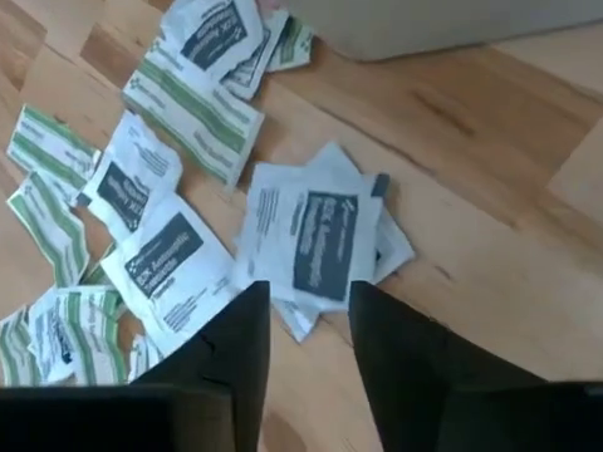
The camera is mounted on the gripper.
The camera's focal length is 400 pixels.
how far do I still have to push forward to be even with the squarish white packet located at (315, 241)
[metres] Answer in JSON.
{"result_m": 0.042}

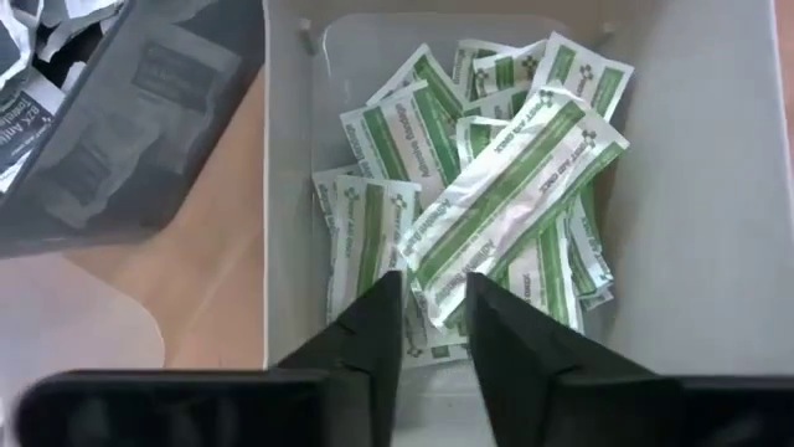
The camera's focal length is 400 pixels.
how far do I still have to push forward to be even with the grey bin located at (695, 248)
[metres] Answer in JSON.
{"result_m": 0.016}

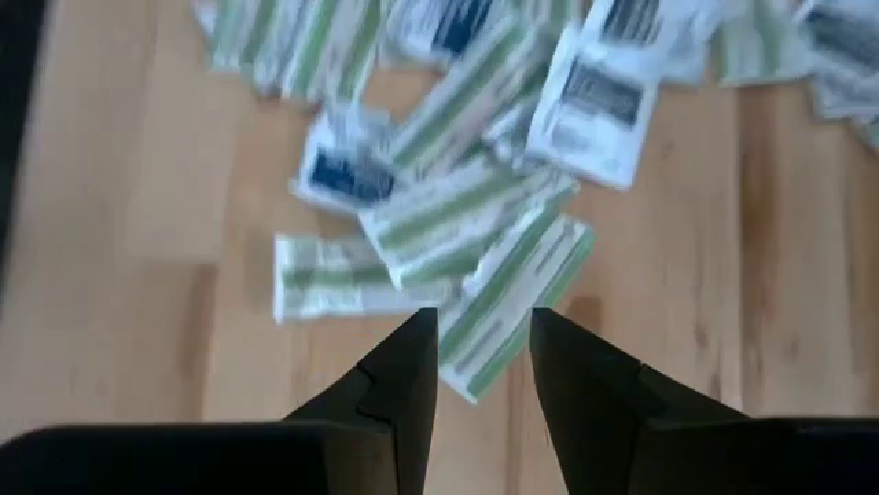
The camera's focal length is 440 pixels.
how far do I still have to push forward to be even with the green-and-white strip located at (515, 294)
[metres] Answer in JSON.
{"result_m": 0.073}

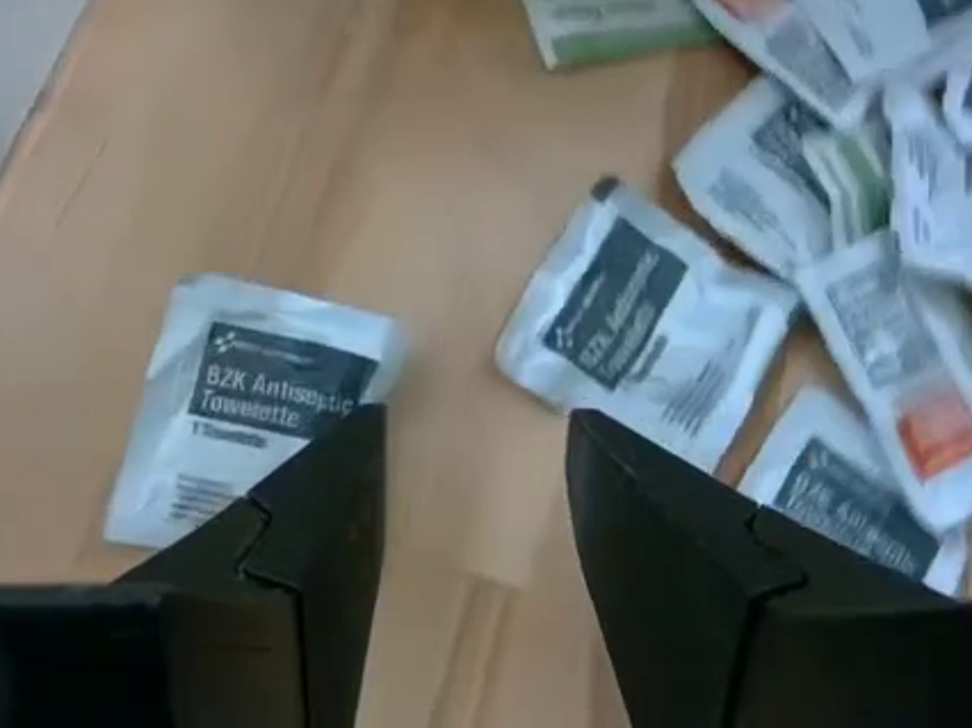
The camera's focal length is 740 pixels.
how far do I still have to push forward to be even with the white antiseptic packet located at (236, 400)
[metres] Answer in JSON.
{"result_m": 0.046}

